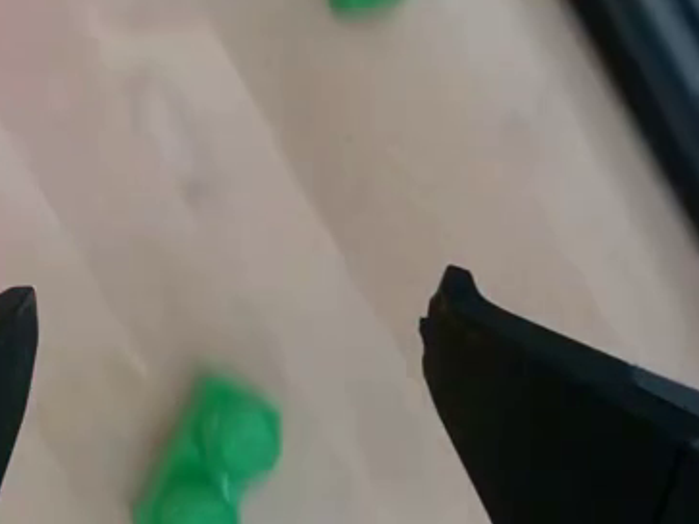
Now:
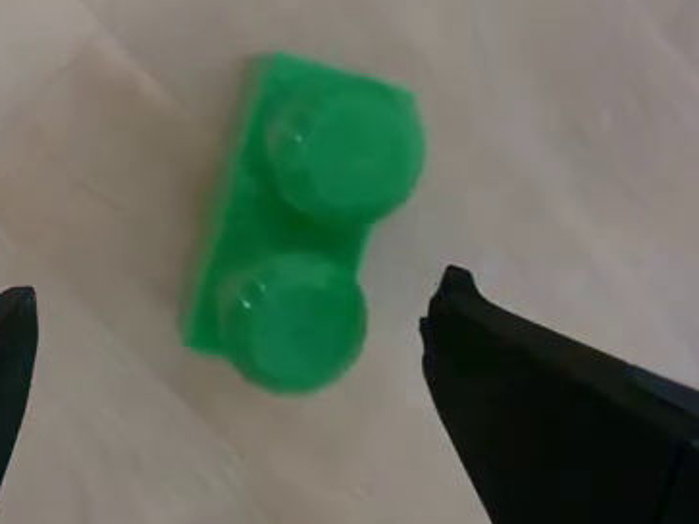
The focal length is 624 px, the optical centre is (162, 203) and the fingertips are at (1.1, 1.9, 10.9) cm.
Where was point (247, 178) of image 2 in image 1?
[191, 447]
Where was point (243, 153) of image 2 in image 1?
[190, 429]
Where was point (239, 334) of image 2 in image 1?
out of view
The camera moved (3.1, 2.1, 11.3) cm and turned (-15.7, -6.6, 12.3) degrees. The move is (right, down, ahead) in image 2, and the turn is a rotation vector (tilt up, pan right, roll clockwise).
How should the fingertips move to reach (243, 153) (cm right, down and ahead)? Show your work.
Same point in image 1: (190, 429)
Lens distortion: small
Corrected for the turn = (190, 429) rotated by (15.7, 6.6, -12.3) degrees = (287, 234)
Parallax in y = 234 - 153 = 81 px
Pixels from centre = 234 - 203 = 31 px
Depth = (focal length * move down - pixels from centre * move ahead) / parallax = (624 * 2.1 - 31 * 11.3) / 81 = (1310.4 - 350.3) / 81 = 960.1 / 81 = 11.9 cm
Right of the camera = (x - centre x) * depth / focal length = (243 - 162) * 11.9 / 624 = 1.5 cm
Down from the camera = (y - centre y) * depth / focal length = (153 - 203) * 11.9 / 624 = -1.0 cm
Offset = (right, down, depth) - fingertips = (1.5, -1.0, 11.9) - (1.1, 1.9, 10.9) = (0.4, -2.9, 1.0) cm
Between the fingers? no
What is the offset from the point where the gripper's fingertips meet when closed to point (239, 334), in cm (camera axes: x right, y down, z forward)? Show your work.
Same point in image 1: out of view, so can't triangulate
Estimated depth ≈ 11.1 cm
Right of the camera = (x - centre x) * depth / focal length = (239 - 162) * 11.1 / 624 = 1.4 cm
Down from the camera = (y - centre y) * depth / focal length = (334 - 203) * 11.1 / 624 = 2.3 cm
Offset = (right, down, depth) - fingertips = (1.4, 2.3, 11.1) - (1.1, 1.9, 10.9) = (0.3, 0.4, 0.2) cm
Between the fingers? yes
